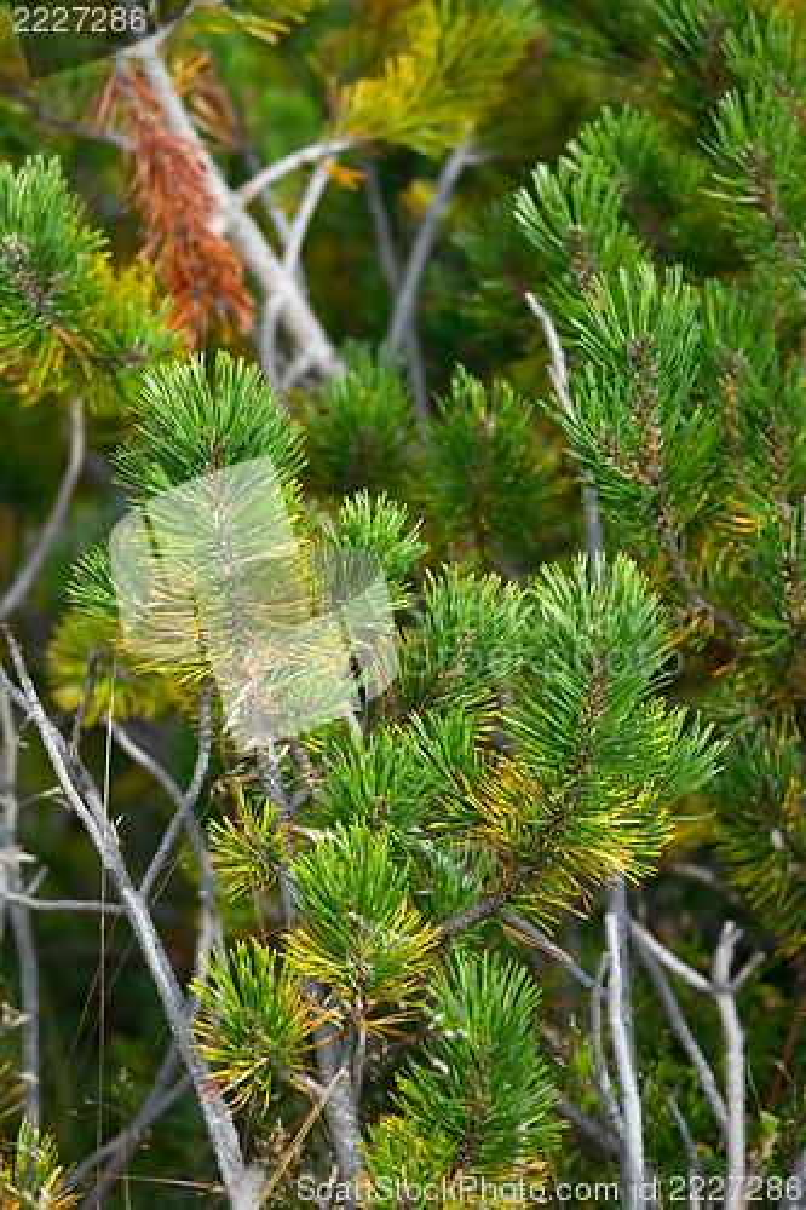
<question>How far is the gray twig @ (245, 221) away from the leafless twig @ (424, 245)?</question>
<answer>16.5 centimeters or so.</answer>
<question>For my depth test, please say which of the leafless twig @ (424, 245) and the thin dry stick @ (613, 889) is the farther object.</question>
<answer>The more distant is the leafless twig.</answer>
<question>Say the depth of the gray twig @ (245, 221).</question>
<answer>It's 111.0 centimeters away.</answer>
